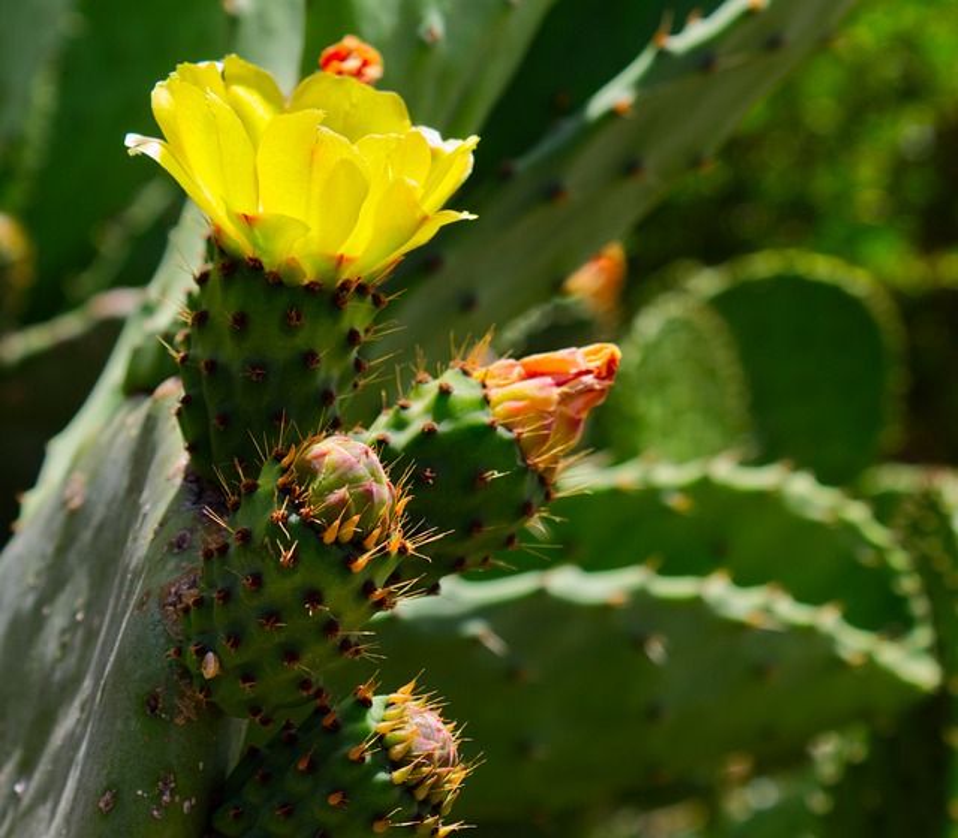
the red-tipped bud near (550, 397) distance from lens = 42.5cm
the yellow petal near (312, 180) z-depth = 39.8cm
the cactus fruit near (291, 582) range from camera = 39.2cm
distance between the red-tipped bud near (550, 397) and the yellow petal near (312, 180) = 6.8cm
